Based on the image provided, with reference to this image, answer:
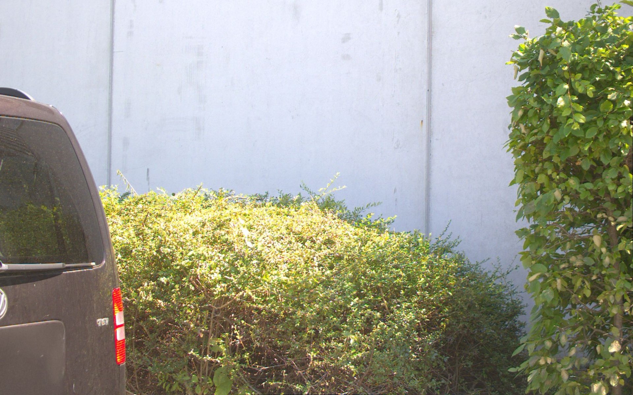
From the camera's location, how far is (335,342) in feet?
16.3

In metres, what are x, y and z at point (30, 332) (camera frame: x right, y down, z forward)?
(-0.98, 0.48, 3.89)

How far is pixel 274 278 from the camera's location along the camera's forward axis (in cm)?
510

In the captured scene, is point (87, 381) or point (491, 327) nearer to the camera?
point (87, 381)

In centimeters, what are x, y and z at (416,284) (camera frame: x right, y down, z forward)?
(48, 42, 527)

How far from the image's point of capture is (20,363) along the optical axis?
12.8 ft

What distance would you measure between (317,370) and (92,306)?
1.38 meters

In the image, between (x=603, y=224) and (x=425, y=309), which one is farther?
(x=425, y=309)

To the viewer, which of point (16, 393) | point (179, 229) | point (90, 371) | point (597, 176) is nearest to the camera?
point (16, 393)

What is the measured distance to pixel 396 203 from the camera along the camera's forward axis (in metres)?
7.58

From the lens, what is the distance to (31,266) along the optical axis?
3885 millimetres

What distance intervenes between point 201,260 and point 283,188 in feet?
9.66

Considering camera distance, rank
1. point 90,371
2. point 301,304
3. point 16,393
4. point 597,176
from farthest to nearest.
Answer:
1. point 301,304
2. point 597,176
3. point 90,371
4. point 16,393

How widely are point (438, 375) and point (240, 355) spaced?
0.97 metres

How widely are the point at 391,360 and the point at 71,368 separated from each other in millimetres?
1515

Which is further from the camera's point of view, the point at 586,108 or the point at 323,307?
the point at 323,307

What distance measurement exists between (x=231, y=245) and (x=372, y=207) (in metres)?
2.38

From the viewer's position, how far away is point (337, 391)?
4.81 metres

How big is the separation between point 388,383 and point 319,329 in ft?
1.25

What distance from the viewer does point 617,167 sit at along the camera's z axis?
174 inches

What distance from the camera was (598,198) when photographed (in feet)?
14.7

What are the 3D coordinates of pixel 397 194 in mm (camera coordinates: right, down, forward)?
(555, 4, 7539)

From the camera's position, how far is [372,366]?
15.8ft
